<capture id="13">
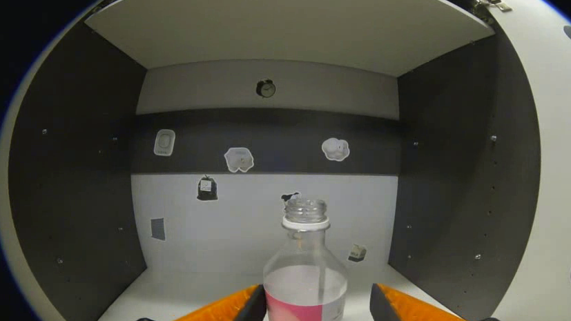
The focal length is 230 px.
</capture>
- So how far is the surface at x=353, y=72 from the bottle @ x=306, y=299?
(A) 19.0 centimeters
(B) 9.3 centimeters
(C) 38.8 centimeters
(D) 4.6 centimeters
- (C)
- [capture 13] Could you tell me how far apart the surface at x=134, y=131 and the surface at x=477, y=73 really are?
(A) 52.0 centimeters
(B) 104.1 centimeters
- (A)
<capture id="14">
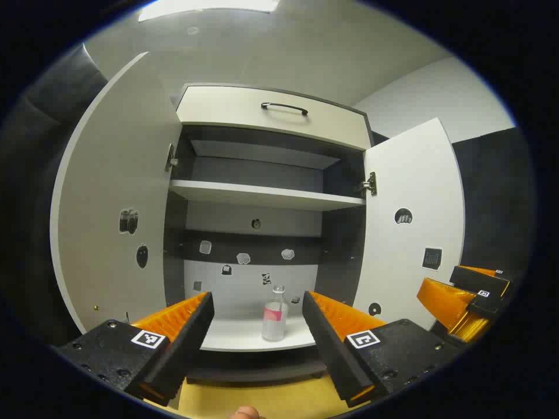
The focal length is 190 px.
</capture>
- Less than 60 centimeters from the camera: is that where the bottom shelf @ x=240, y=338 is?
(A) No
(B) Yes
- (B)
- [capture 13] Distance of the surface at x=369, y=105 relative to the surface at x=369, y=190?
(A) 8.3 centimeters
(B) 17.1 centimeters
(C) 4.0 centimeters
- (B)
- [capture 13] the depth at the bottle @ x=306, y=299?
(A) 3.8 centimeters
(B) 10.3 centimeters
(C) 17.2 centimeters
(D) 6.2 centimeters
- (B)
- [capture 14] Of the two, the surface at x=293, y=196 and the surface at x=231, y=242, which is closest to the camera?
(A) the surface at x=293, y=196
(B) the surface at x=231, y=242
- (A)
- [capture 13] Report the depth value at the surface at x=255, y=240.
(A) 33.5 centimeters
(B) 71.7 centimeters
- (A)
